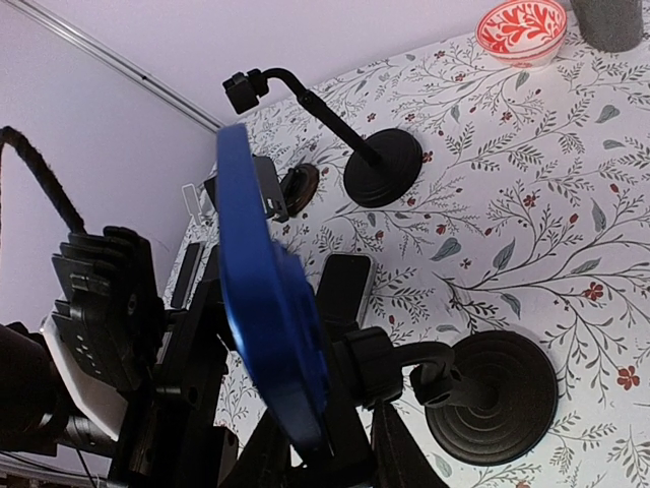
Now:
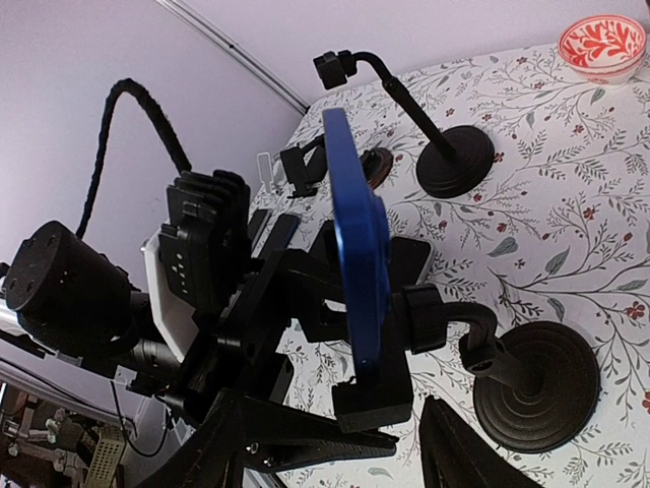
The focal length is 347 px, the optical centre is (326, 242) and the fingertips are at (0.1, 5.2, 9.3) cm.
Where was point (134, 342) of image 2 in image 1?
[65, 420]
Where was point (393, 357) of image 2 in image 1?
[344, 427]
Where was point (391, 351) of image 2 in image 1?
[340, 420]
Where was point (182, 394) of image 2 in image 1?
[124, 481]
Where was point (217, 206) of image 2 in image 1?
[110, 275]
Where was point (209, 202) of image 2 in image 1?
[100, 271]
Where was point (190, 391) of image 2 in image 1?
[132, 475]
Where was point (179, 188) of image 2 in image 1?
[64, 257]
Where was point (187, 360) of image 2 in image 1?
[122, 437]
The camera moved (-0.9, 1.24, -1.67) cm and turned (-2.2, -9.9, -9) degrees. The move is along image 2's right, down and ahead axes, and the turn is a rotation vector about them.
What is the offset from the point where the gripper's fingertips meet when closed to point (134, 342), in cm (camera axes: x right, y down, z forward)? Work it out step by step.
Match in image 1: (65, 420)
Lens distortion: too large to triangulate
Depth ≈ 17.8 cm
Right of the camera ≈ -11.4 cm
Down from the camera ≈ 5.9 cm
Offset = (right, down, depth) - fingertips = (-11.4, 5.9, 17.8) - (0.1, 5.2, 9.3) = (-11.5, 0.7, 8.5) cm
Between the fingers? no
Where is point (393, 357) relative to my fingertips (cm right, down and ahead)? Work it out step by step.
Match in image 1: (344, 427)
Lens distortion: too large to triangulate
Depth ≈ 10.1 cm
Right of the camera ≈ 2.1 cm
Down from the camera ≈ 3.5 cm
Offset = (right, down, depth) - fingertips = (2.1, 3.5, 10.1) - (0.1, 5.2, 9.3) = (2.0, -1.7, 0.8) cm
Between the fingers? maybe
